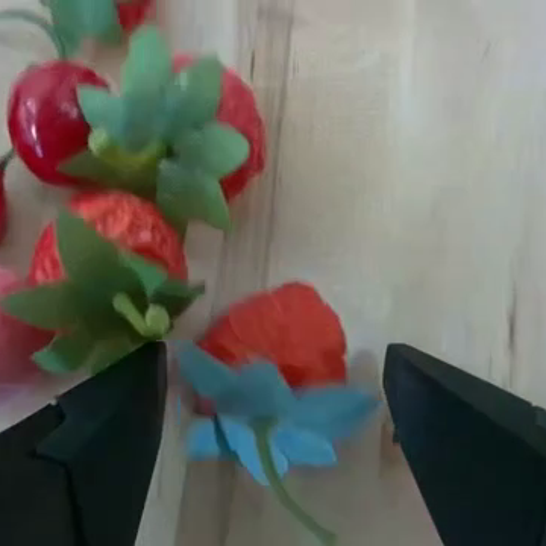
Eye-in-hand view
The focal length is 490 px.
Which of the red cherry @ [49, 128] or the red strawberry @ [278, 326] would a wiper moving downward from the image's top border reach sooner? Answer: The red cherry
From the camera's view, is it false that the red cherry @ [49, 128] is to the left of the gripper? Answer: No
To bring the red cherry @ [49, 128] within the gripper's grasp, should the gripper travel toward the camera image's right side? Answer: No
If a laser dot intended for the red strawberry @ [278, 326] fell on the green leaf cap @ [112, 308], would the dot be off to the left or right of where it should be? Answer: Left
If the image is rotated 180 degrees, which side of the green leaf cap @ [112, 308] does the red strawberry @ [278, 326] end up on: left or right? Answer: Left
